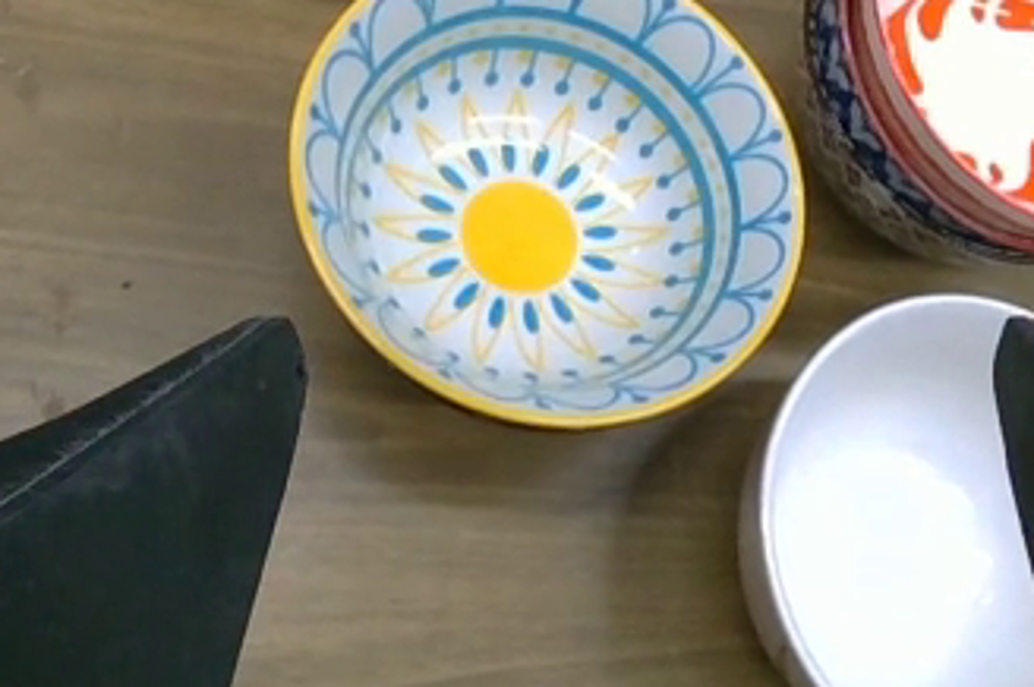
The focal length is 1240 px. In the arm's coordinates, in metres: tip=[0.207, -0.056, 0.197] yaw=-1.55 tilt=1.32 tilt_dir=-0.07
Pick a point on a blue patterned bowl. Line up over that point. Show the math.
Blue patterned bowl: pixel (546, 181)
Going straight down, the gripper lands at: (438, 564)
Error right in the image ≈ 0.018 m
Error up in the image ≈ 0.097 m
Image right, in the arm's axes = (cos(yaw), sin(yaw)) = (cos(-1.55), sin(-1.55)) = (0.021, -1.000)
Image up, in the arm's axes = (-sin(yaw), cos(yaw)) = (1.000, 0.021)
Move = error right × image right + error up × image up = 0.018 × (0.021, -1.000) + 0.097 × (1.000, 0.021) = (0.097, -0.016) m
New position = tip + move = (0.207, -0.056) + (0.097, -0.016) = (0.304, -0.072) m
Length of the move = √(0.097² + (-0.016)²) = 0.098 m
Already lined up (within 0.02 m)? 0.098 ≥ 0.02, so no
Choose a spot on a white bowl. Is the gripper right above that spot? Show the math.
White bowl: pixel (884, 546)
Going straight down, the gripper lands at: (438, 564)
Error right in the image ≈ 0.117 m
Error up in the image ≈ 0.008 m
Image right, in the arm's axes = (cos(yaw), sin(yaw)) = (cos(-1.55), sin(-1.55)) = (0.021, -1.000)
Image up, in the arm's axes = (-sin(yaw), cos(yaw)) = (1.000, 0.021)
Move = error right × image right + error up × image up = 0.117 × (0.021, -1.000) + 0.008 × (1.000, 0.021) = (0.010, -0.117) m
New position = tip + move = (0.207, -0.056) + (0.010, -0.117) = (0.217, -0.173) m
Length of the move = √(0.010² + (-0.117)²) = 0.117 m
Lined up (within 0.02 m)? 0.117 ≥ 0.02, so no
